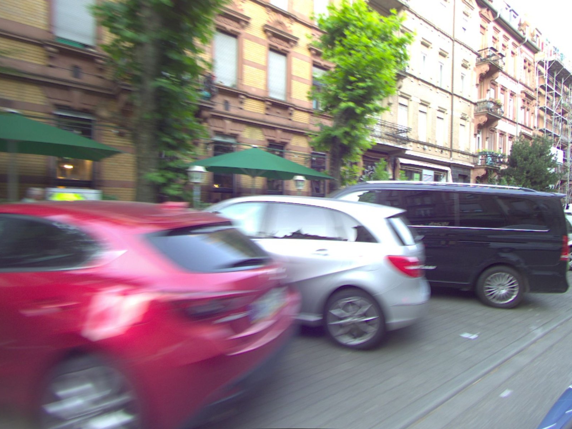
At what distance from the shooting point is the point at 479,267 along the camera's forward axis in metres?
5.52

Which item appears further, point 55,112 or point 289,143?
point 289,143

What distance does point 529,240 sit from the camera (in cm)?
534

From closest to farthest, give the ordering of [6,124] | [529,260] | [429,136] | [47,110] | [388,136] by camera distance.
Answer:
[529,260], [6,124], [47,110], [388,136], [429,136]

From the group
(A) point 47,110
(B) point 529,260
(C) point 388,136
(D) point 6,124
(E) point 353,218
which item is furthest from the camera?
(C) point 388,136

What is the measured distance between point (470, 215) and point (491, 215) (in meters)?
0.31

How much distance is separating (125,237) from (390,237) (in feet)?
8.50

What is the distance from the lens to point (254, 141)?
45.5ft

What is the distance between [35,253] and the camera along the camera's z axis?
2418 millimetres

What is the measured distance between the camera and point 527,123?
102 ft

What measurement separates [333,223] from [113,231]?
7.45 ft

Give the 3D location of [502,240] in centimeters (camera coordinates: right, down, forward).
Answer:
(335, 39, 541)

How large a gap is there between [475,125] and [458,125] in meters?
2.58

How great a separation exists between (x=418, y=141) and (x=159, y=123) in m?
16.5

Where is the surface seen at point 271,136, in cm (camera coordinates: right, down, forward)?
(-59, -304, 1430)

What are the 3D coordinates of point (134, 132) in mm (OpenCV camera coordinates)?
(-3484, -1832, 8273)

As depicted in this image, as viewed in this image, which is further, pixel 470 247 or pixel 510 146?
pixel 510 146

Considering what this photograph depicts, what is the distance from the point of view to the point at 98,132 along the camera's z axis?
10.6 meters

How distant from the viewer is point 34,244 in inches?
93.7

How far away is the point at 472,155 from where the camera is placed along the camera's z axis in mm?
24992

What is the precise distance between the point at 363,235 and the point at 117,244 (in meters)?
2.50

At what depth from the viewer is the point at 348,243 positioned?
3789mm

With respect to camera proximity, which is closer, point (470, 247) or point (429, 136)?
point (470, 247)
